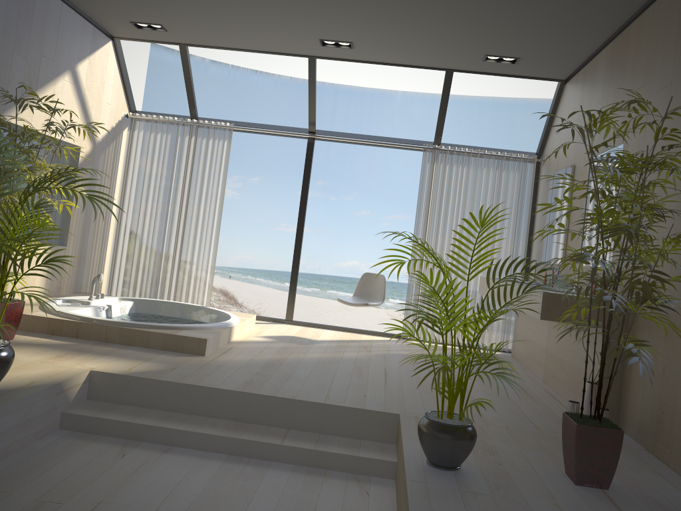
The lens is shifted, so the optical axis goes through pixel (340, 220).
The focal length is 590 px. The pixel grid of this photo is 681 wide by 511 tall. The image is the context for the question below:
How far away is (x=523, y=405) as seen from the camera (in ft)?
12.9

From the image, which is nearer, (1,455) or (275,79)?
(1,455)

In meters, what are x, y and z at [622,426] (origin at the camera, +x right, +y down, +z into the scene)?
(1.70, 1.25, 3.55)

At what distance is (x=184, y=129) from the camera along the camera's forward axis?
6491mm

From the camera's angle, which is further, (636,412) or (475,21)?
(475,21)

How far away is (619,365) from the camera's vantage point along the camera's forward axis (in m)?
3.64

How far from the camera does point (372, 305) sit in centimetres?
571

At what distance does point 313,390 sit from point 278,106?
13.8m

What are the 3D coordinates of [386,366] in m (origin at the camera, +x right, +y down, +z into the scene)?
(0.36, 1.17, 4.70)

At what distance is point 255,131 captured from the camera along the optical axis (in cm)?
643

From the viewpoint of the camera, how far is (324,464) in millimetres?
3085

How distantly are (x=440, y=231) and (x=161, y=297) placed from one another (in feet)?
10.2

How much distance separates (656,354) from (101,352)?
11.3ft

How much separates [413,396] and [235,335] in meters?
1.89

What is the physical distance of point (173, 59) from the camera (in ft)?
50.8

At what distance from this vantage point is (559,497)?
7.83ft

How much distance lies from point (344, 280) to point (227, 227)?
11.7 ft

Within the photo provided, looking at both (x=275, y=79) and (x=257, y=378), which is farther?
(x=275, y=79)

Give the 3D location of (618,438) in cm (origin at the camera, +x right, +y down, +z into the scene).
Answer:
(119, 94, 252)

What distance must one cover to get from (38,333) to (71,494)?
219cm

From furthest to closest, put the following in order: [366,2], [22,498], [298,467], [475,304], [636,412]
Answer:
[475,304]
[366,2]
[636,412]
[298,467]
[22,498]

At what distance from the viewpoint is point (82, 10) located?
536cm

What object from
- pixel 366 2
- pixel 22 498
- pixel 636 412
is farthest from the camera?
pixel 366 2
